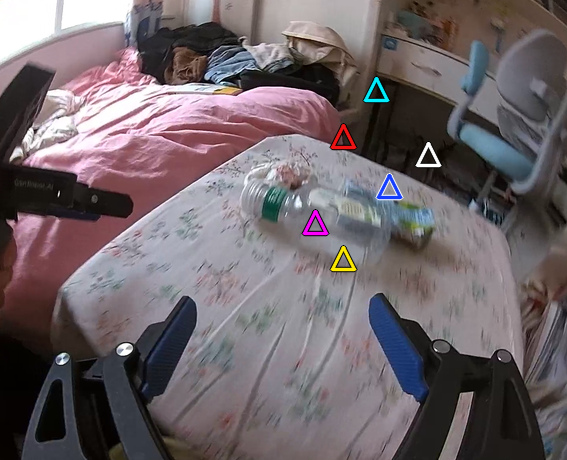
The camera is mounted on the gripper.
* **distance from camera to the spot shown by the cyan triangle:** 99.5 cm
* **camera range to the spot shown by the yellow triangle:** 26.6 cm
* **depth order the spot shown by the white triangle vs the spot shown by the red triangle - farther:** the spot shown by the white triangle
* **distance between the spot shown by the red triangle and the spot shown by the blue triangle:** 70.8 cm
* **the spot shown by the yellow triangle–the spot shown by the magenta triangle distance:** 5.6 cm
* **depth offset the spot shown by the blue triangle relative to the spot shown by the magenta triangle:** 15.0 cm
